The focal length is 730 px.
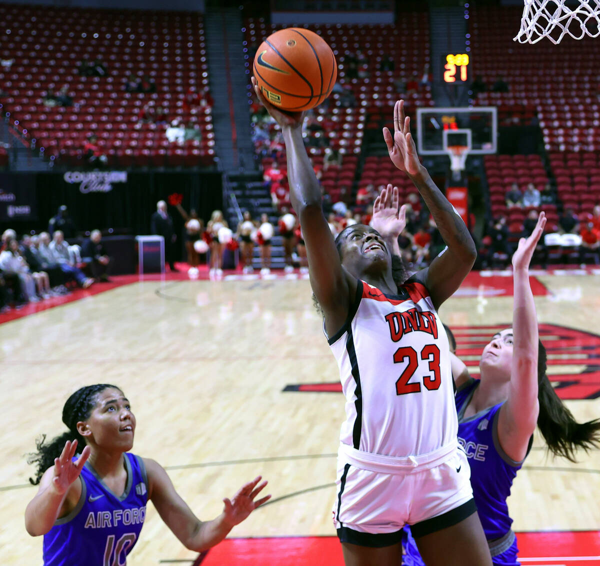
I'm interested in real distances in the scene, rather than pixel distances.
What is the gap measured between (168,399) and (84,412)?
12.7 feet

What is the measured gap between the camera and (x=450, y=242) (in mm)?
2217

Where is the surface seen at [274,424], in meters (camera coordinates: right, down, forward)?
(-0.19, 1.05, 5.43)

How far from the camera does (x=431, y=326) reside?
2.12m

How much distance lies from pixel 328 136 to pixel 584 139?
22.7 ft

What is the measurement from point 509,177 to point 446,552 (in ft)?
58.1

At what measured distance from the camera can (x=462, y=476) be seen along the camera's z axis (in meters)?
2.06

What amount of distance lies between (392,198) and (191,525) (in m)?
1.33

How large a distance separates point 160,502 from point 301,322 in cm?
773

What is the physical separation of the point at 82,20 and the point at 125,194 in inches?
326

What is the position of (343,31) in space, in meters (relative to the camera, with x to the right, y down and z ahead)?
(1.46, -8.43, 24.53)

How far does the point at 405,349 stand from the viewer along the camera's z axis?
203 centimetres

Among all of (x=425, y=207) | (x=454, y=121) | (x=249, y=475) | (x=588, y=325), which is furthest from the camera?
(x=425, y=207)

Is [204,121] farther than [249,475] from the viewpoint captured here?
Yes

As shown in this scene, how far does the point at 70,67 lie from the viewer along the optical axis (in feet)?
71.8

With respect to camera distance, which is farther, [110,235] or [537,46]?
[537,46]

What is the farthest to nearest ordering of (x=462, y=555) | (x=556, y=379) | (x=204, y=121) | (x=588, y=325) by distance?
(x=204, y=121) > (x=588, y=325) > (x=556, y=379) > (x=462, y=555)

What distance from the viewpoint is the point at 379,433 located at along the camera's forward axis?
1999 mm

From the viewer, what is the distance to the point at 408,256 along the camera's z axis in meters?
15.1

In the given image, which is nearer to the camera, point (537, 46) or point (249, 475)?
point (249, 475)

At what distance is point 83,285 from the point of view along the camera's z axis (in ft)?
47.6

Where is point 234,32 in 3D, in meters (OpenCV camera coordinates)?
(-2.19, -8.33, 24.39)

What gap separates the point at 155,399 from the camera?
6250 mm
